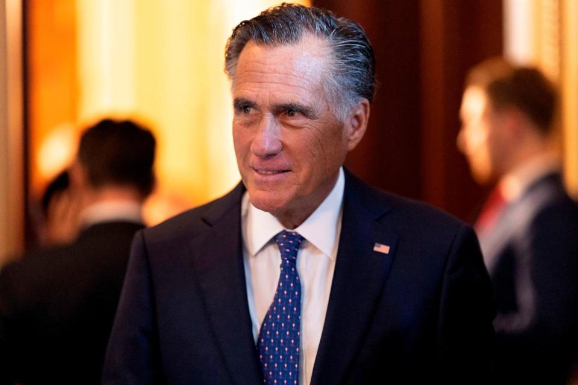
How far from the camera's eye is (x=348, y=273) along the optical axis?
13.4 ft

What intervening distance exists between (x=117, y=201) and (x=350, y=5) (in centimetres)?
346

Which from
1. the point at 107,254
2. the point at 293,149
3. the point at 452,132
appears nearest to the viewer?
the point at 293,149

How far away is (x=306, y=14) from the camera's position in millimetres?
4094

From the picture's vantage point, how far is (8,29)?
845cm

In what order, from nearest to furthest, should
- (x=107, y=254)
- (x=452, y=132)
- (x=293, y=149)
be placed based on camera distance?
1. (x=293, y=149)
2. (x=107, y=254)
3. (x=452, y=132)

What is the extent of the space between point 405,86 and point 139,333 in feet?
16.9

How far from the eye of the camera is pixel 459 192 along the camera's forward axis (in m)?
8.92

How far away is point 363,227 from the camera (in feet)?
14.0

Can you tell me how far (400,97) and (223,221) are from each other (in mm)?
4813

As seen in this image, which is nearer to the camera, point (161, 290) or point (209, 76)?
point (161, 290)

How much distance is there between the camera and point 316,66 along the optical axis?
13.1 feet

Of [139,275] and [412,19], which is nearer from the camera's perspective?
[139,275]

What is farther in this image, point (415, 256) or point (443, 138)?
point (443, 138)

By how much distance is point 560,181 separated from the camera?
22.2 ft

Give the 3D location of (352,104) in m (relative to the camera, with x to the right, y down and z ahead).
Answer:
(0.17, -0.23, 4.25)

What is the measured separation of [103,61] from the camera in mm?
8906

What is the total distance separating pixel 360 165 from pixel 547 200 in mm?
2628

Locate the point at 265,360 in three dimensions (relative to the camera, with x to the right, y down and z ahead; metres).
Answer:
(-0.06, 0.42, 4.03)

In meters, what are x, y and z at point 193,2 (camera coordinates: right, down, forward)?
(-0.53, -1.06, 9.06)

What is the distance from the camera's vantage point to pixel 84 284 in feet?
17.7

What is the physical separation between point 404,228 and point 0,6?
15.0ft

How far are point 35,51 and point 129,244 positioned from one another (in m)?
3.32
